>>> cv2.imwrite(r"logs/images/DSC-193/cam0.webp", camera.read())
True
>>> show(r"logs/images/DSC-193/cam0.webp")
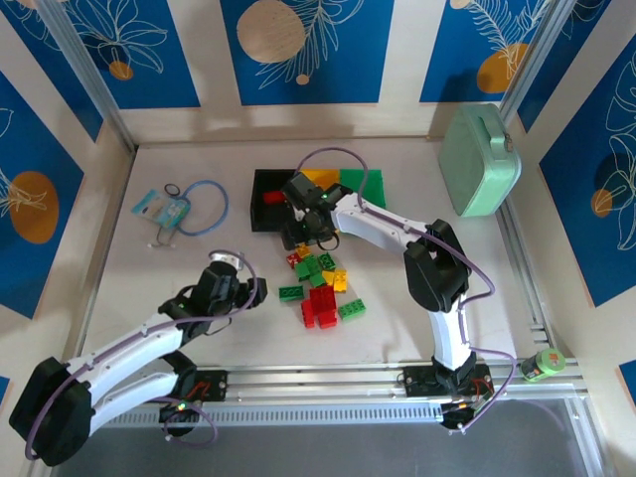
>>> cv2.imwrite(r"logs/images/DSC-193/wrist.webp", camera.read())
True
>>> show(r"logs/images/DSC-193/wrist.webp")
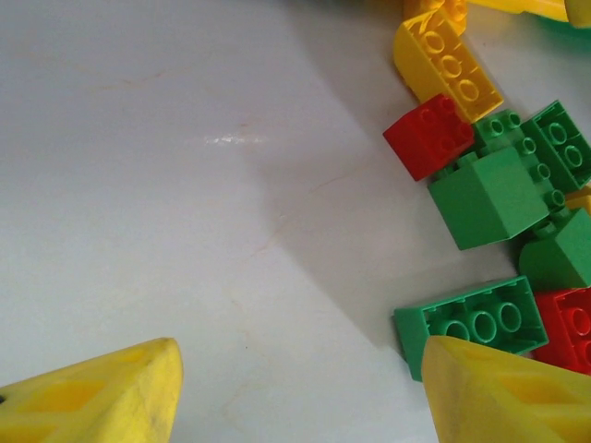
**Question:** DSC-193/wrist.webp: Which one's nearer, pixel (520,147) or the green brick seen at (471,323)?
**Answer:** The green brick seen at (471,323).

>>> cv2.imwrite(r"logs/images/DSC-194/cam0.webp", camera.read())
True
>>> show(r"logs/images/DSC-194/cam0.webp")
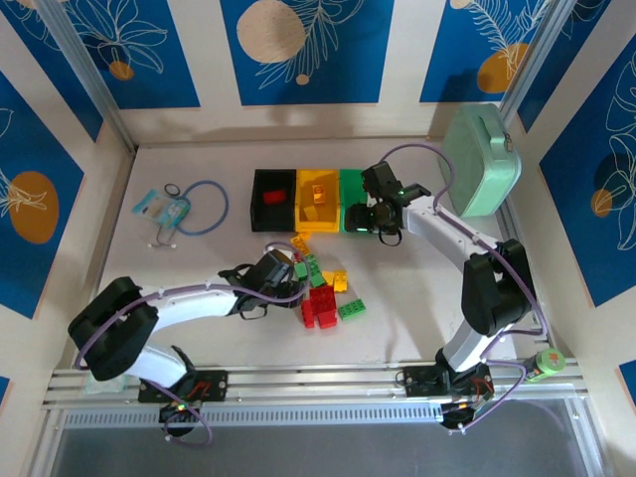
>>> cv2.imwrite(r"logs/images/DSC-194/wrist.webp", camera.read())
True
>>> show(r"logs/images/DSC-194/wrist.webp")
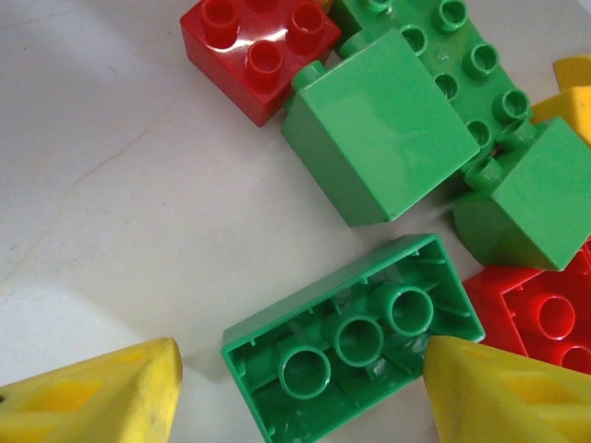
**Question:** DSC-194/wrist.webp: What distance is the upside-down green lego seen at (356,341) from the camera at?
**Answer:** 4.0 inches.

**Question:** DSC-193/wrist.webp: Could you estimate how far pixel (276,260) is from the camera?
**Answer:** 6.1 inches.

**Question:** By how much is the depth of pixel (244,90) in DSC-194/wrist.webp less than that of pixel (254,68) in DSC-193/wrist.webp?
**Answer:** 3.1 inches.

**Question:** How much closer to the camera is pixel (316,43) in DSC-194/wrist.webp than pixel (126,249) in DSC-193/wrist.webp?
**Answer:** 1.5 inches.

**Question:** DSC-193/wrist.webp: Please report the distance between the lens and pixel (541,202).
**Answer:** 6.8 inches.

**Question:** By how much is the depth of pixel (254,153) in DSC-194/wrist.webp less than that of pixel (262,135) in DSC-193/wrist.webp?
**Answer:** 2.2 inches.

